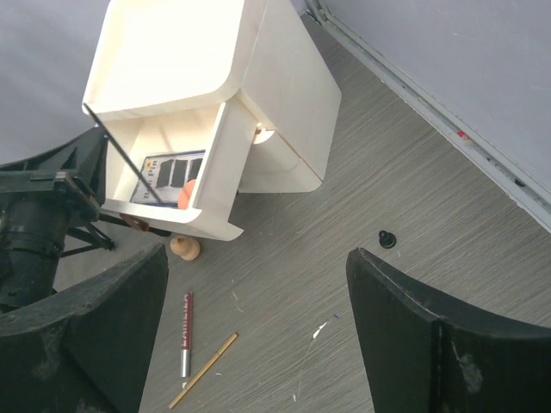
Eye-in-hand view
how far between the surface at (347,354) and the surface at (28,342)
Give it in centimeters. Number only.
44.9

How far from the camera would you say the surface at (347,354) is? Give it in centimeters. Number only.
46.0

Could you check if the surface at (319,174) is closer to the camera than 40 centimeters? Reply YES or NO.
NO

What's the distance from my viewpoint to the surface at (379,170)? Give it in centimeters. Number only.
53.7

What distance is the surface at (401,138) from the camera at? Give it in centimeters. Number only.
54.0

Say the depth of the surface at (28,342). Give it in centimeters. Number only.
6.0

